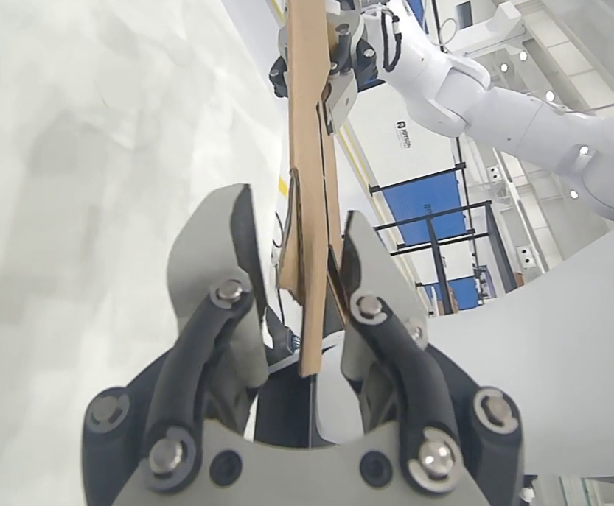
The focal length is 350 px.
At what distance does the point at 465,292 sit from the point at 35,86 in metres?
4.541

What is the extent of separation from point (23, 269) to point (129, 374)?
103mm

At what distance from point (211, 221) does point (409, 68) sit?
1.252ft

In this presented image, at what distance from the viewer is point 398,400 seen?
7.3 cm

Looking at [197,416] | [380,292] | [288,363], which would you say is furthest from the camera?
[288,363]

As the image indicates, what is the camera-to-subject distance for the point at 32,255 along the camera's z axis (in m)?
0.205

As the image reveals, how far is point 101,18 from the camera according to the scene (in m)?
0.280

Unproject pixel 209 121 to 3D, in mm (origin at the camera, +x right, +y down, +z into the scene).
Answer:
(-120, -162, 421)

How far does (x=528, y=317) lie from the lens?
0.414 m

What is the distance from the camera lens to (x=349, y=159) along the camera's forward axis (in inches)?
148.33

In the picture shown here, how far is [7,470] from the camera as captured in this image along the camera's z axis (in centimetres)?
17.5

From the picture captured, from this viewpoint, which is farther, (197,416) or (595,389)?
(595,389)

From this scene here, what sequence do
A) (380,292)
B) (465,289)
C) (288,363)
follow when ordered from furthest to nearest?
(465,289) → (288,363) → (380,292)

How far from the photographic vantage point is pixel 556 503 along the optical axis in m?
4.214

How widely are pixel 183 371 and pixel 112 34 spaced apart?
0.339 m

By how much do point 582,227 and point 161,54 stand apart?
536.4cm

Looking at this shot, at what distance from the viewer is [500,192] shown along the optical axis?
4.756 m

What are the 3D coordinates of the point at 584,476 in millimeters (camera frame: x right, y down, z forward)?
(289, 233, 364)

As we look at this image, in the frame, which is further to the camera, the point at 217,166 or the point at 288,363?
the point at 288,363

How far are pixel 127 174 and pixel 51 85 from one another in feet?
0.269

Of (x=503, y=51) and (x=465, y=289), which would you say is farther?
(x=503, y=51)

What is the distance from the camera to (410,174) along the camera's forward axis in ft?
13.643

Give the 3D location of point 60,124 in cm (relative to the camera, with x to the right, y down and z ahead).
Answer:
(-17.3, -9.0, 23.4)
